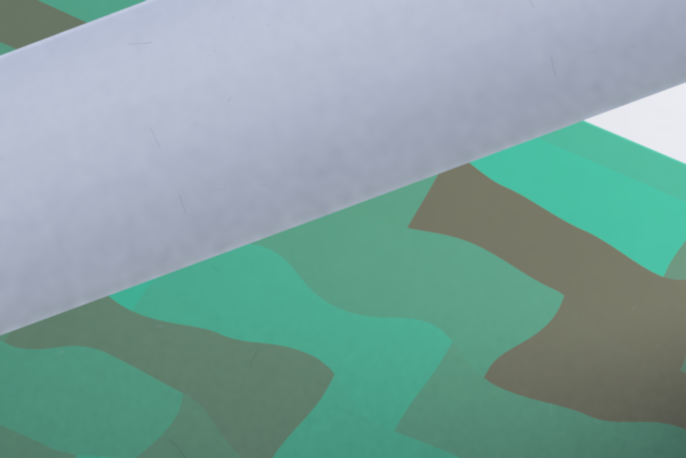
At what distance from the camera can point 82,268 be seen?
0.575 meters

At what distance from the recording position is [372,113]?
56.2 cm

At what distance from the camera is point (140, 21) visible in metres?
0.575

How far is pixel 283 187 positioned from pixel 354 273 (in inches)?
16.23

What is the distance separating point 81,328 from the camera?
971 mm

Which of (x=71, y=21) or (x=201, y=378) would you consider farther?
(x=71, y=21)

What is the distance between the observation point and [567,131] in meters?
1.009

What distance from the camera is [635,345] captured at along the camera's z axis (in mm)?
964

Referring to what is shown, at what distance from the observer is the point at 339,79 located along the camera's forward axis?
22.00 inches

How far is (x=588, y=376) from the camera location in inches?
37.71

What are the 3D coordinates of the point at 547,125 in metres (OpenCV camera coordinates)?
(0.048, -0.024, 0.579)

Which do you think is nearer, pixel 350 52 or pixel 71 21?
pixel 350 52

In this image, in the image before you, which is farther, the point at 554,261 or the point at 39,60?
the point at 554,261

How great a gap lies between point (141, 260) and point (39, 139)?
0.038 meters

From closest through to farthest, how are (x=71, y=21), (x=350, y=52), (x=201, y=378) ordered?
(x=350, y=52)
(x=201, y=378)
(x=71, y=21)

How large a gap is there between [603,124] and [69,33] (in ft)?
3.796

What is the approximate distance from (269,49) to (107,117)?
1.58 inches

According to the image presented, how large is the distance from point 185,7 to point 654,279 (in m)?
0.440

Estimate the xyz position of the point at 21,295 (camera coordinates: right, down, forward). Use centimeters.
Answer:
(-7.5, 1.5, 57.7)

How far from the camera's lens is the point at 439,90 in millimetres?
561

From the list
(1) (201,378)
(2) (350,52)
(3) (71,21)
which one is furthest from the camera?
(3) (71,21)

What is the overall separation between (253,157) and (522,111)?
0.207ft

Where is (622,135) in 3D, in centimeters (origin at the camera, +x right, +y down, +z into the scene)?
(19.4, -6.5, 171.0)
